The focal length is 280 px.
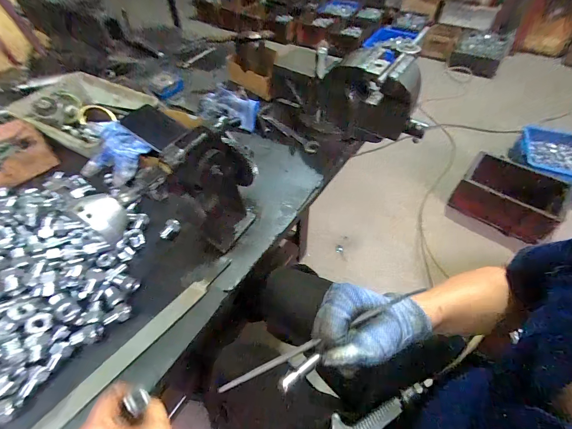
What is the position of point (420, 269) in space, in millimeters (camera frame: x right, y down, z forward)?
(539, 218, 1119)

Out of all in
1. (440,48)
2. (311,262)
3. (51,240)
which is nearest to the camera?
(51,240)

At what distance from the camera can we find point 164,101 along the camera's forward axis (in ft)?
2.27

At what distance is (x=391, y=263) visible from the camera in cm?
113.4

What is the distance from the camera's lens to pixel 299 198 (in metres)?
0.50

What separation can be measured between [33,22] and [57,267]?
2.780 ft

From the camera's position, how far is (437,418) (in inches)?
13.55

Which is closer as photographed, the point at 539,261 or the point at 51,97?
the point at 539,261

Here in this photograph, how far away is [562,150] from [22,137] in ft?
6.66

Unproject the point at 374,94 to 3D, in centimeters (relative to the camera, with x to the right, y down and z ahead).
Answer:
(16.1, -22.0, 51.0)

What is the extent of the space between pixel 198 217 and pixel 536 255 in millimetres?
441

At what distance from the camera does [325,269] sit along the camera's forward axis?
3.612 feet

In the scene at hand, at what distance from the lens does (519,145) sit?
4.495 feet

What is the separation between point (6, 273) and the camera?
13.08 inches

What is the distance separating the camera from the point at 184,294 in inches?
14.74

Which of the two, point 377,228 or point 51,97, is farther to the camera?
point 377,228

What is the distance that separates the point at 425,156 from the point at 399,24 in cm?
158.7

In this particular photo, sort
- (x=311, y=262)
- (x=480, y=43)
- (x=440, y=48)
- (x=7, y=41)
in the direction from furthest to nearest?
(x=480, y=43)
(x=440, y=48)
(x=7, y=41)
(x=311, y=262)

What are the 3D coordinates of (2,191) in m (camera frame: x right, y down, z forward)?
(-0.490, -0.039, 0.483)

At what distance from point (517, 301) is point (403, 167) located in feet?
3.59

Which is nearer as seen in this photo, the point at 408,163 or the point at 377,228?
the point at 377,228

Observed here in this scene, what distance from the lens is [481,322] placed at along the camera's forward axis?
12.85 inches

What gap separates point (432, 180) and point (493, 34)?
164.3 centimetres
